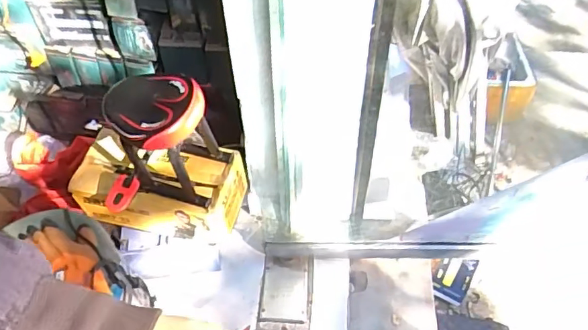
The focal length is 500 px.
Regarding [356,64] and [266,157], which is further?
[266,157]

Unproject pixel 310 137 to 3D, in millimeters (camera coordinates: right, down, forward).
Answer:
(46, -77, 1376)

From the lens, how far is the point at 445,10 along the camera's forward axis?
4.297 ft

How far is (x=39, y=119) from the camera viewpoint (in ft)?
5.602

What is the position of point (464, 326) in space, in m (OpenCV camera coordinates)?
(0.530, 0.505, 1.544)

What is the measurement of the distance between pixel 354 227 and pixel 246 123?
41.4 centimetres

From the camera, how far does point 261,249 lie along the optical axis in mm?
1505

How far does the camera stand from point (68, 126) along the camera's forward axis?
1.622 meters

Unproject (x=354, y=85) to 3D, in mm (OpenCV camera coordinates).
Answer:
(154, -203, 1267)

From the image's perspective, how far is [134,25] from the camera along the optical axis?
4.232ft

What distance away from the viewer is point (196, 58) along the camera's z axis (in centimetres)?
146.8

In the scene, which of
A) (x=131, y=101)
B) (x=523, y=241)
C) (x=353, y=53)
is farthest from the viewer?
(x=523, y=241)

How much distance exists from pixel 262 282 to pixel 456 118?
0.911 metres

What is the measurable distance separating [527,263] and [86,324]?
1.663 m

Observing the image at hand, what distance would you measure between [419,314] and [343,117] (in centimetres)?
66.2

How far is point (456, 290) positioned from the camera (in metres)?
1.661

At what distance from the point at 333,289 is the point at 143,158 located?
63.9 centimetres

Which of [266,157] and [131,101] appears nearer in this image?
[131,101]

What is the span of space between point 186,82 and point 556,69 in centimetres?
196.7

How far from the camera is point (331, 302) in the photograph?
1401 mm

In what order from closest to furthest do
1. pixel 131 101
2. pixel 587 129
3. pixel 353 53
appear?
pixel 131 101 < pixel 353 53 < pixel 587 129

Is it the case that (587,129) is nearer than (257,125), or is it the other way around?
(257,125)

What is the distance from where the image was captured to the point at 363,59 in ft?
3.919
